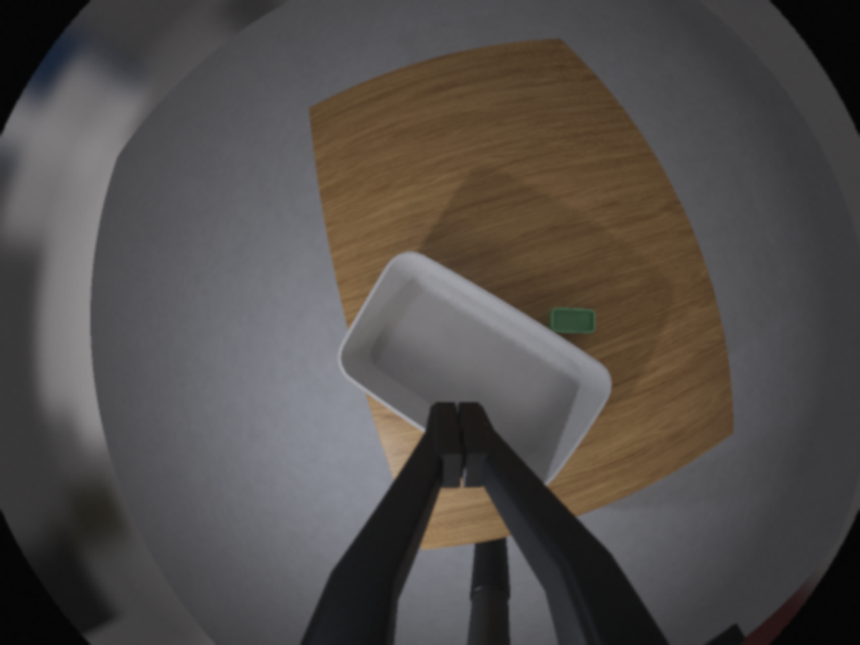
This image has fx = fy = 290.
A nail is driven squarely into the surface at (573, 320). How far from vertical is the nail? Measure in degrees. About 0 deg.
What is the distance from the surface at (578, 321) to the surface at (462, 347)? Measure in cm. About 20.2 centimeters.
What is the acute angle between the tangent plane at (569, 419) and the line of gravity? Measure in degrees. About 0 deg.
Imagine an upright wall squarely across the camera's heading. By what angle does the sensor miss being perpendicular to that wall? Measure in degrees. About 11 deg.
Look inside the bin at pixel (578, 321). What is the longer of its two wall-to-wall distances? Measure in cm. About 7.2 centimeters.
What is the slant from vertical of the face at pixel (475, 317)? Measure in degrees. About 90 deg.
